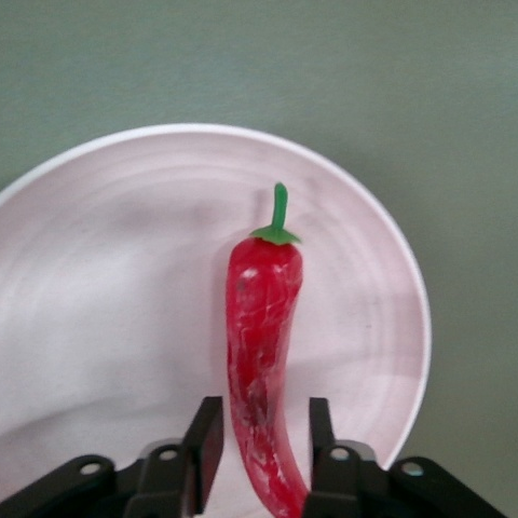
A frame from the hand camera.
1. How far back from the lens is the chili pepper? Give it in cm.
Around 15.1 centimetres.
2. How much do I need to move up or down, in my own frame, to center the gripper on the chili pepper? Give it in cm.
Up 6.3 centimetres.
